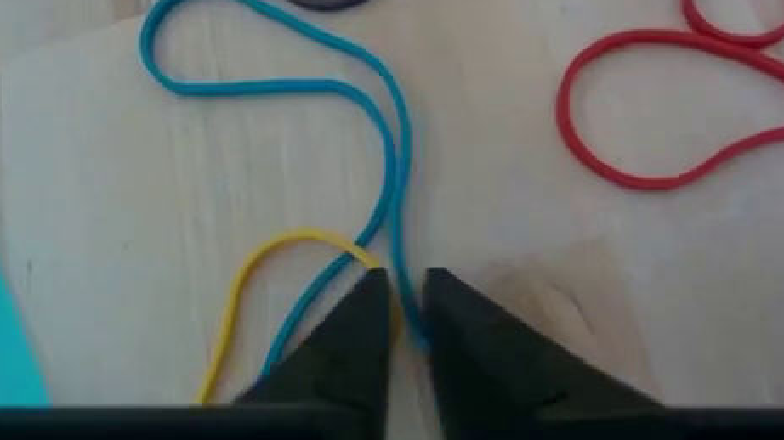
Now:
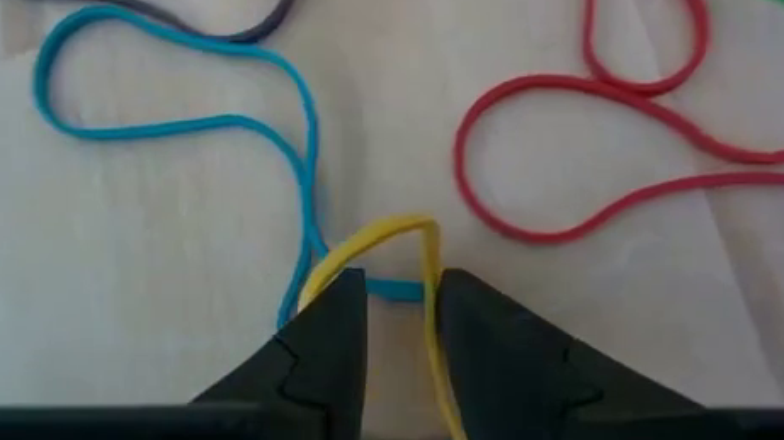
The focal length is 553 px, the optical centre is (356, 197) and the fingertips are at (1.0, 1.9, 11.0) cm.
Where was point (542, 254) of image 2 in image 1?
[650, 200]
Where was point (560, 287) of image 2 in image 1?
[669, 233]
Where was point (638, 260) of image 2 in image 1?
[750, 207]
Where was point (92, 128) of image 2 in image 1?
[195, 82]
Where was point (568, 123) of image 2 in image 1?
[671, 75]
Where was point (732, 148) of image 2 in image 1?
out of view
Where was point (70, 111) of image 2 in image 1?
[174, 67]
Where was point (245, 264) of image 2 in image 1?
[343, 216]
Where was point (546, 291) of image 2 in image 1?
[655, 237]
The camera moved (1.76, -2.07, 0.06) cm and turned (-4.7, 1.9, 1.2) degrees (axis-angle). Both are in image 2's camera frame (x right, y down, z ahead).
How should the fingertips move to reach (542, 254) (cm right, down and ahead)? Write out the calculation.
Same point in image 1: (650, 200)
Lens distortion: small
With the camera's turn undone = (650, 200) rotated by (4.7, -1.9, -1.2) degrees = (627, 149)
Parallax in y = 149 − 254 = -105 px
Pixels from centre = 149 − 197 = -48 px
Depth = (focal length × move down − pixels from centre × move ahead) / parallax = (553 × (-2.07) − (-48) × 0.06) / (-105) = (-1144.71 − (-2.88)) / (-105) = -1141.83 / (-105) = 10.9 cm
Right of the camera = (x − centre x) × depth / focal length = (542 − 356) × 10.9 / 553 = 3.7 cm
Down from the camera = (y − centre y) × depth / focal length = (254 − 197) × 10.9 / 553 = 1.1 cm
Offset = (right, down, depth) − fingertips = (3.7, 1.1, 10.9) − (1.0, 1.9, 11.0) = (2.7, -0.8, -0.1) cm
Between the fingers? maybe
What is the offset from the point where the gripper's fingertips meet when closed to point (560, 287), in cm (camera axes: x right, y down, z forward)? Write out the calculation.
Same point in image 1: (669, 233)
Lens distortion: small
With the camera's turn undone = (669, 233) rotated by (4.7, -1.9, -1.2) degrees = (645, 181)
Parallax in y = 181 − 287 = -106 px
Pixels from centre = 181 − 197 = -16 px
Depth = (focal length × move down − pixels from centre × move ahead) / parallax = (553 × (-2.07) − (-16) × 0.06) / (-106) = (-1144.71 − (-0.96)) / (-106) = -1143.75 / (-106) = 10.8 cm
Right of the camera = (x − centre x) × depth / focal length = (560 − 356) × 10.8 / 553 = 4.0 cm
Down from the camera = (y − centre y) × depth / focal length = (287 − 197) × 10.8 / 553 = 1.8 cm
Offset = (right, down, depth) − fingertips = (4.0, 1.8, 10.8) − (1.0, 1.9, 11.0) = (3.0, -0.1, -0.2) cm
Between the fingers? maybe
